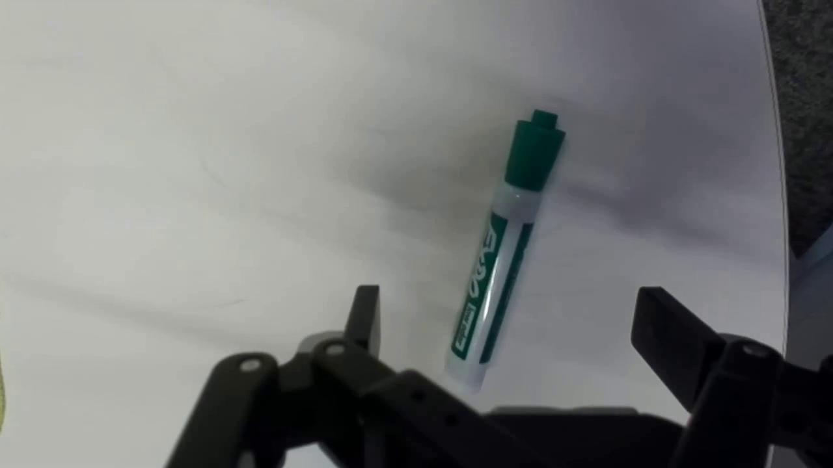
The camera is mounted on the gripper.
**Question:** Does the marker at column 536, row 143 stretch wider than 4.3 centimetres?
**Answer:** Nope.

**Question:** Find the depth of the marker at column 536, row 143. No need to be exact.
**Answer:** About 0.18 metres.

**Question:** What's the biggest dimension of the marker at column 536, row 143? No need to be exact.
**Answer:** Estimated 0.12 metres.

